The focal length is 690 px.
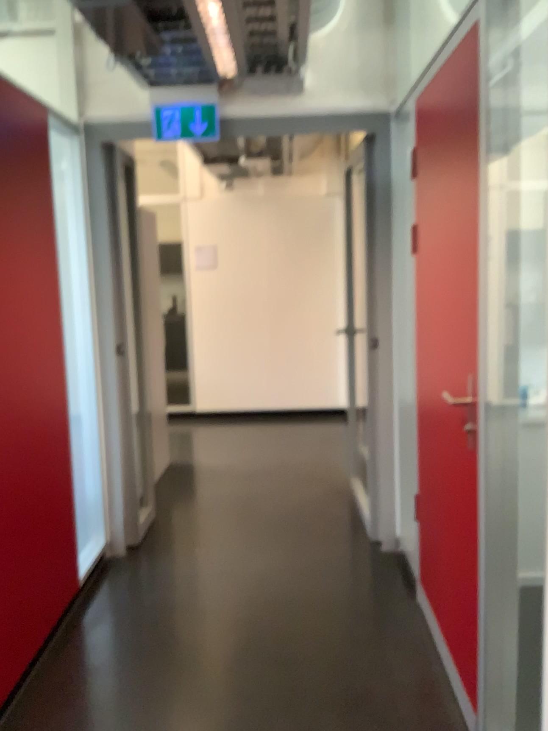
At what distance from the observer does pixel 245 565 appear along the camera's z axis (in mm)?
3400

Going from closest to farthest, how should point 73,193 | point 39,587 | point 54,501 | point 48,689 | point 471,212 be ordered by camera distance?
1. point 471,212
2. point 48,689
3. point 39,587
4. point 54,501
5. point 73,193

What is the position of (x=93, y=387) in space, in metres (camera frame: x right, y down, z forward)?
(-0.92, 0.11, 3.47)

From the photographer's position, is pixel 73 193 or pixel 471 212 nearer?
pixel 471 212

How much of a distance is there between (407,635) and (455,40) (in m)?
2.12

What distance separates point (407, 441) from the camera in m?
3.13

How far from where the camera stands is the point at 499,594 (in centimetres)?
196

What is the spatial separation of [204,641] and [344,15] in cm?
282

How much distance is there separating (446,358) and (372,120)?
5.09ft

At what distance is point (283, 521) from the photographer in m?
3.99

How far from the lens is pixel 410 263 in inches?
115

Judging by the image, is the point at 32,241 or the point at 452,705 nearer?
the point at 452,705

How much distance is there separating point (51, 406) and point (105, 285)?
37.9 inches

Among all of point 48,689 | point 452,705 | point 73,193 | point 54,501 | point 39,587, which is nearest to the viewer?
point 452,705

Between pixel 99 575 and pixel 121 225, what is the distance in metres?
1.81

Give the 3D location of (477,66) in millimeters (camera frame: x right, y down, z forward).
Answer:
(541, -795, 1814)

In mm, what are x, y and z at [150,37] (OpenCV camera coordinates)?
(-437, -1157, 2396)

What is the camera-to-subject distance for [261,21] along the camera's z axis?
2.32m

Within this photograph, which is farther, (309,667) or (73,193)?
(73,193)

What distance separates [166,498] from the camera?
441cm

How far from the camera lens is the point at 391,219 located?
3.33 metres

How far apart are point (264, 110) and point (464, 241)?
1653 mm

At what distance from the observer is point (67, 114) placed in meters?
3.24
